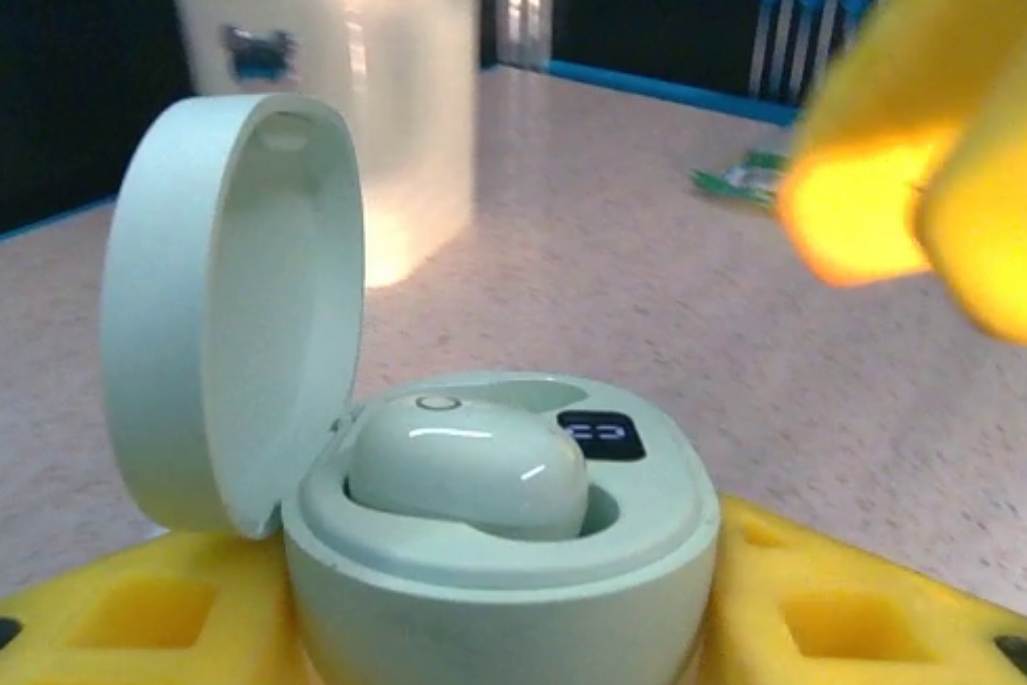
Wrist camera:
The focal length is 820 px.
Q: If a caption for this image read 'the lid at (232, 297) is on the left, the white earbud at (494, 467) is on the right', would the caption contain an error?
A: no
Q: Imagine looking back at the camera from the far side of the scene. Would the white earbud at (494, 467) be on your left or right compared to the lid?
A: left
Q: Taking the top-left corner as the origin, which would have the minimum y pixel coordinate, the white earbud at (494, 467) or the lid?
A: the lid
